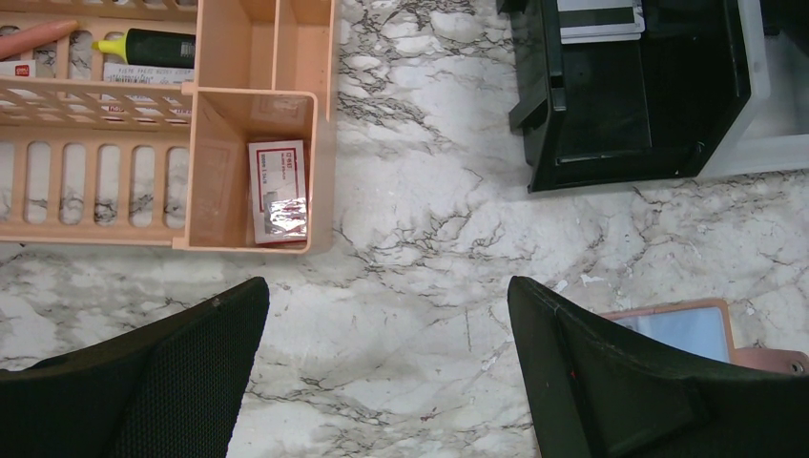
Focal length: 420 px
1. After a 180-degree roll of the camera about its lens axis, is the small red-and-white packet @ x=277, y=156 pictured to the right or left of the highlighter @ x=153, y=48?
left
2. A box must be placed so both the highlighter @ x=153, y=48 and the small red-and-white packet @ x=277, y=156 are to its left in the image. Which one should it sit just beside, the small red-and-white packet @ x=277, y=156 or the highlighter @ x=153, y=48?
the small red-and-white packet
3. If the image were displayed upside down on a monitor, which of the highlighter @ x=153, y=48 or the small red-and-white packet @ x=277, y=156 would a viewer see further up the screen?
the small red-and-white packet
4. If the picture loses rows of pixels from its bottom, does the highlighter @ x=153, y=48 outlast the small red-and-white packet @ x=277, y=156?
yes
